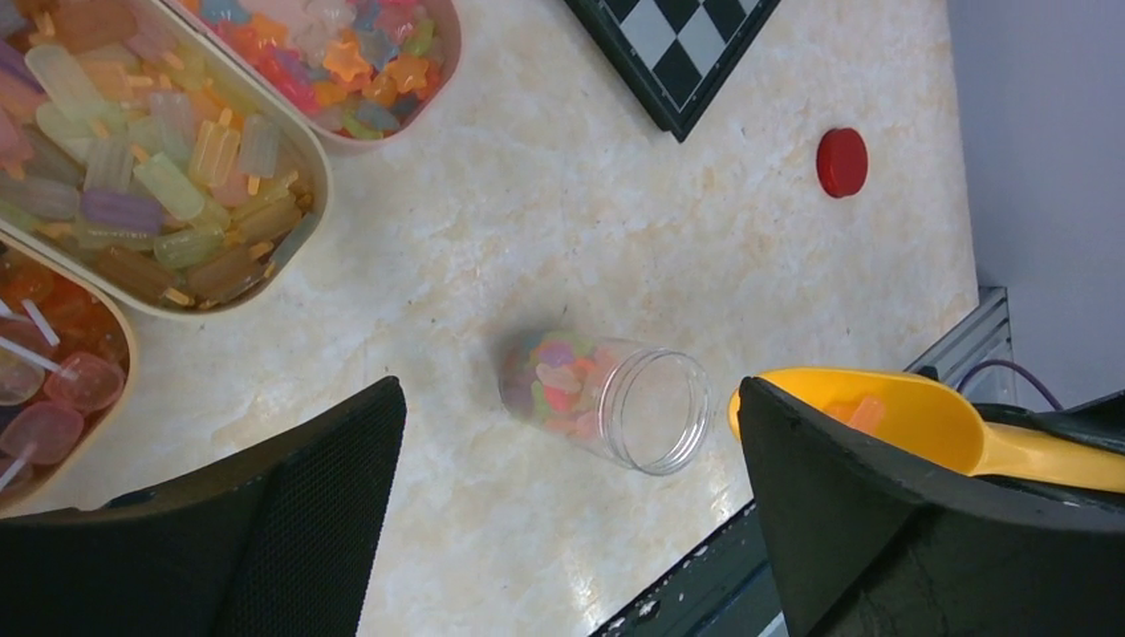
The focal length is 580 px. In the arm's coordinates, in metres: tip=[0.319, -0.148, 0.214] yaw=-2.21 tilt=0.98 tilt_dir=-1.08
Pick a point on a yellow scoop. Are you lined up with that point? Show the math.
Yellow scoop: at (912, 412)
Going straight down, the gripper lands at: (379, 348)
Gap right in the picture ≈ 0.215 m
Gap up in the picture ≈ -0.030 m
Picture right, in the arm's axes = (cos(yaw), sin(yaw)) = (cos(-2.21), sin(-2.21)) = (-0.597, -0.803)
Picture up, in the arm's axes = (-sin(yaw), cos(yaw)) = (0.803, -0.597)
Move = gap right × picture right + gap up × picture up = 0.215 × (-0.597, -0.803) + (-0.030) × (0.803, -0.597) = (-0.152, -0.155) m
Target = tip + move = (0.319, -0.148) + (-0.152, -0.155) = (0.167, -0.303) m
Length of the move = √((-0.152)² + (-0.155)²) = 0.217 m
Lined up (within 0.02 m)? 0.217 ≥ 0.02, so no
